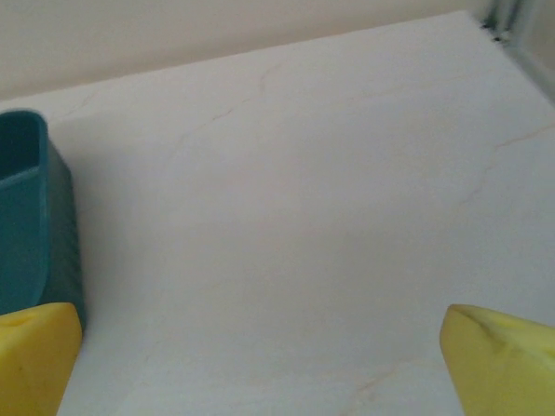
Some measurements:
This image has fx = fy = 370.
Query: Side of the dark teal oblong plastic tray at (20,262) with respect to the end effector: left or right?
Result: Left
Query: Measured only along the gripper's pointing direction, how far away from the fingertips is the dark teal oblong plastic tray at (20,262)?
Result: 165 millimetres
